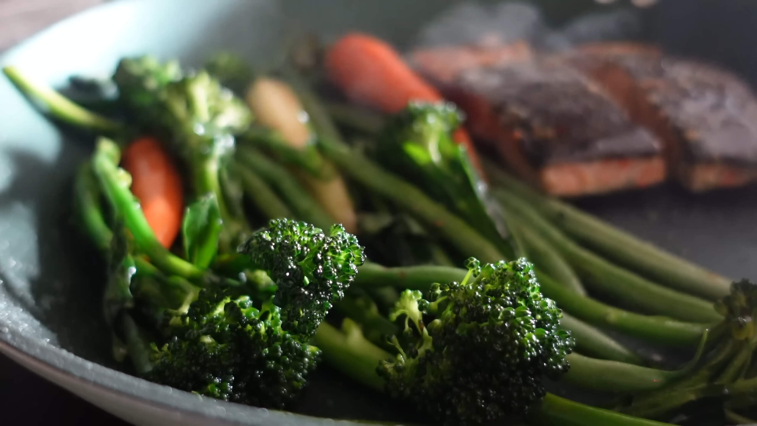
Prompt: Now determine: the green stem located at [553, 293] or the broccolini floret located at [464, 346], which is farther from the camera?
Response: green stem

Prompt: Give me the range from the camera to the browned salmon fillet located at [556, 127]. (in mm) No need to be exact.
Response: 259

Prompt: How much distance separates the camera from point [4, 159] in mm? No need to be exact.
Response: 204

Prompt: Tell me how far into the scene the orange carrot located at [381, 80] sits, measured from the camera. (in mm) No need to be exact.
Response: 291

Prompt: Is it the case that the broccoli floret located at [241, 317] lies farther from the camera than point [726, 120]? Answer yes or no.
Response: No

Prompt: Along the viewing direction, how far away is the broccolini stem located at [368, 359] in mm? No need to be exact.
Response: 175

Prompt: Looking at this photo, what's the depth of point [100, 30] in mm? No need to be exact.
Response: 244

